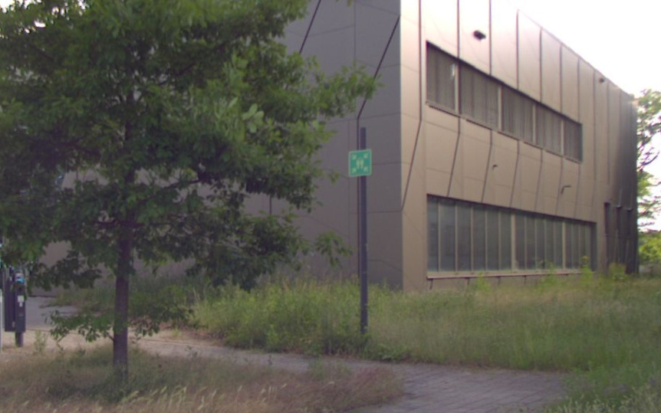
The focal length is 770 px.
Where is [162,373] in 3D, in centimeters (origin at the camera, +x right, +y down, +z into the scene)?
(-192, 188, 865)

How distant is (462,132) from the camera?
936 inches

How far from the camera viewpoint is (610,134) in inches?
1597

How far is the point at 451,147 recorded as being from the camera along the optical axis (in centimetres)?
2292

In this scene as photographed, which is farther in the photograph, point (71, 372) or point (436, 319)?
point (436, 319)

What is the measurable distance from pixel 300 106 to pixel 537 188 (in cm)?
2402

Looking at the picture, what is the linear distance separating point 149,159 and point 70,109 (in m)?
0.84

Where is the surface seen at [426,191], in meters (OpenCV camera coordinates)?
(2.43, -0.38, 21.27)

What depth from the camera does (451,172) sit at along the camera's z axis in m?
22.9

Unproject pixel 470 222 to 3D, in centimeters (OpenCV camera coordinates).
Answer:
(984, 122, 5959)

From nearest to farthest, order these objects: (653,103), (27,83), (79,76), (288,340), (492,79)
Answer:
(79,76)
(27,83)
(288,340)
(492,79)
(653,103)

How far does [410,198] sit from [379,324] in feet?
24.2

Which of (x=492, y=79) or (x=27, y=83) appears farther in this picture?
(x=492, y=79)

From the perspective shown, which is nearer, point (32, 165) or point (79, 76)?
point (79, 76)

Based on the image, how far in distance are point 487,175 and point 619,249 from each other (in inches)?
776

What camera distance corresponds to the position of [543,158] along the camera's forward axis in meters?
30.8

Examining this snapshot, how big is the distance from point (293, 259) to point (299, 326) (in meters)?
4.04

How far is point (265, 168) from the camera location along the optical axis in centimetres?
730

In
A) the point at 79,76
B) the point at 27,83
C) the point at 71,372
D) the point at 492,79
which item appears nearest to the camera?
the point at 79,76

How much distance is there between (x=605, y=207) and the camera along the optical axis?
40559mm

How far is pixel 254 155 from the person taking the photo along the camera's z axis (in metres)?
6.85

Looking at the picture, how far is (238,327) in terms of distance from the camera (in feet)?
47.6

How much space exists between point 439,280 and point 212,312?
8357 mm
